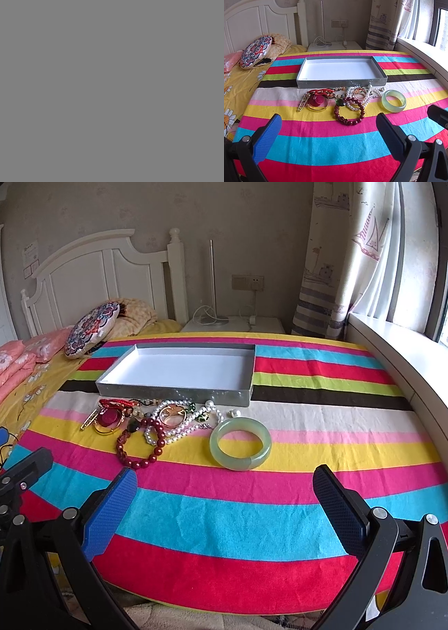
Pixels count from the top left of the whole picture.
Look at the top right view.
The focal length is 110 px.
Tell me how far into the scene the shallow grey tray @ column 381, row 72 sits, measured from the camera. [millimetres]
About 386 mm.
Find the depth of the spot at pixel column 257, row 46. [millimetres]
About 734 mm.
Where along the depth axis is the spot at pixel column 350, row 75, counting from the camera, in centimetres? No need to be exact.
About 40 cm.
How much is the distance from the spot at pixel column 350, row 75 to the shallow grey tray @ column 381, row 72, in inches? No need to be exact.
About 5 in.
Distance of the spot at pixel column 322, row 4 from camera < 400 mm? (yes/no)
No.
